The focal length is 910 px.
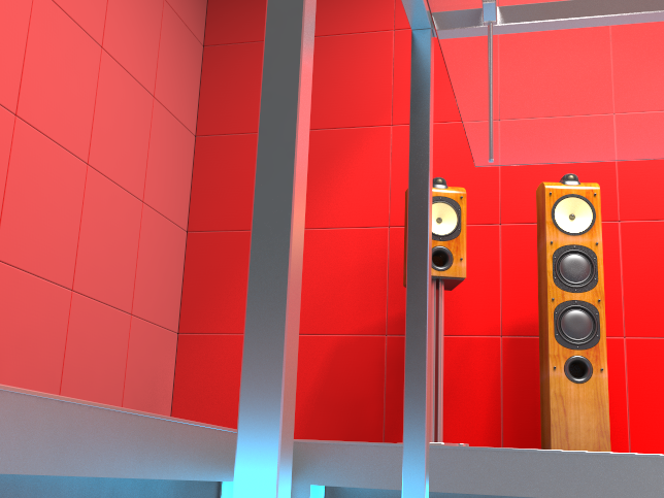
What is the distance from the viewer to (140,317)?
3946mm

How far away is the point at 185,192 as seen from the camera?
4.43 meters

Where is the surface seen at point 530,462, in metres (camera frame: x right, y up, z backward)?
(0.65, -0.70, -3.06)

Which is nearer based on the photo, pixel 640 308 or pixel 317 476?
pixel 317 476

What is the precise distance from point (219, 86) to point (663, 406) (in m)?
2.55

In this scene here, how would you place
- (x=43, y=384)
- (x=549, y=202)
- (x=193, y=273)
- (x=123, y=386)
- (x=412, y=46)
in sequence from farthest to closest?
(x=193, y=273) → (x=123, y=386) → (x=549, y=202) → (x=43, y=384) → (x=412, y=46)

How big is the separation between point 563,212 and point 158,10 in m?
2.04

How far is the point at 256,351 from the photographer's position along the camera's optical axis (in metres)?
0.50

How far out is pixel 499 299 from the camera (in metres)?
4.00

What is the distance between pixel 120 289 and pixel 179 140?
0.94m

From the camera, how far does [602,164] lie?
404 cm

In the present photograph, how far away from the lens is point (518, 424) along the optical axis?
12.7 ft

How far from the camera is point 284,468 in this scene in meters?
0.49

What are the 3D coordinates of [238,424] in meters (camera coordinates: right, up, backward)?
(-0.05, -0.09, -0.49)

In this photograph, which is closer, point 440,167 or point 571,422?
point 571,422

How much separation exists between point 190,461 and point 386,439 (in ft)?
5.49

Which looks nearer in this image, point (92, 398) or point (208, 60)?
point (92, 398)

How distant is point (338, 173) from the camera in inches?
171

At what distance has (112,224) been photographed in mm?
3706

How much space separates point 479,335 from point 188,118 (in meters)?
1.76

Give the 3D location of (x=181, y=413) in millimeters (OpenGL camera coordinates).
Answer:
(-693, -760, -4225)

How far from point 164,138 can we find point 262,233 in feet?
12.5

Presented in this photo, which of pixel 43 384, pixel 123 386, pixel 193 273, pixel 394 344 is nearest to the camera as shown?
pixel 43 384
